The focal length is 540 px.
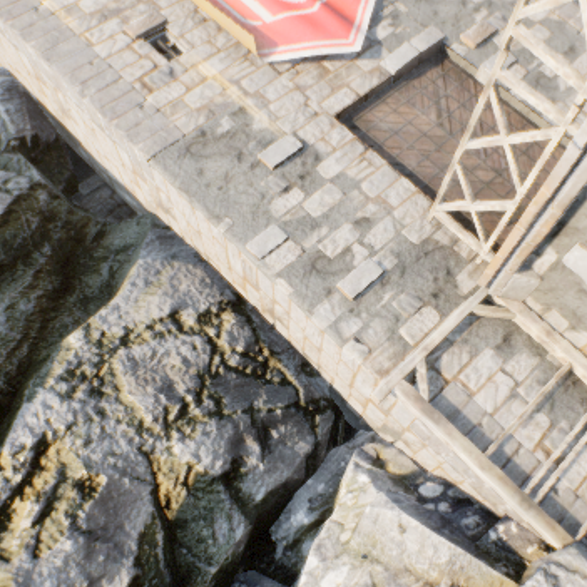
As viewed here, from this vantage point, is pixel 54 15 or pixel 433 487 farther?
pixel 54 15

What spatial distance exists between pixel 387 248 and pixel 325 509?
4310mm

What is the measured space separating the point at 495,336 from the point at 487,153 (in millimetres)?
3770

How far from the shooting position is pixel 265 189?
9.11 meters

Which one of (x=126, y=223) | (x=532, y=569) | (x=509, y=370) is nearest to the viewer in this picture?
(x=532, y=569)

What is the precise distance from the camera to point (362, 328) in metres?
7.96

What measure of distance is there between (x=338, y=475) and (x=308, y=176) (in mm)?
5045

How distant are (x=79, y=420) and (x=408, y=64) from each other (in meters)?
8.53

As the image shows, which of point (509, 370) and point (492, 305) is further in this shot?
point (492, 305)

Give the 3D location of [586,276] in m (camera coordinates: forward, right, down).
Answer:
(6.61, 3.77, -0.20)

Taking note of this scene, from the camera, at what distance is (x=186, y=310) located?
964 cm

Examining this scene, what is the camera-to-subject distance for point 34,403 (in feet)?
26.1

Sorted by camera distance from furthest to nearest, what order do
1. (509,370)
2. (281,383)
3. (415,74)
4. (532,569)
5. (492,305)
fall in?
1. (415,74)
2. (281,383)
3. (492,305)
4. (509,370)
5. (532,569)

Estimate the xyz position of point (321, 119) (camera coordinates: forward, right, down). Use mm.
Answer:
(9837, 556, -3014)

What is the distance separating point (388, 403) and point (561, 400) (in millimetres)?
2538

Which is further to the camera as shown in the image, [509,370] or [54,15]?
[54,15]

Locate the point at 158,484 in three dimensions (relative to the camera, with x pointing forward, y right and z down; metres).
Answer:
(7.78, -1.95, 2.82)

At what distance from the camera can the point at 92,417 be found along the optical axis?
8024 millimetres

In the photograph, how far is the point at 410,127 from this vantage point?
10059mm

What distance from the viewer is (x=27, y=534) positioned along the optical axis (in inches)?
264

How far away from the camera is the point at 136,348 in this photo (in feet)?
29.5

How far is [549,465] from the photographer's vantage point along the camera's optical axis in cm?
685

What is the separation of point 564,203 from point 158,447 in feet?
21.0
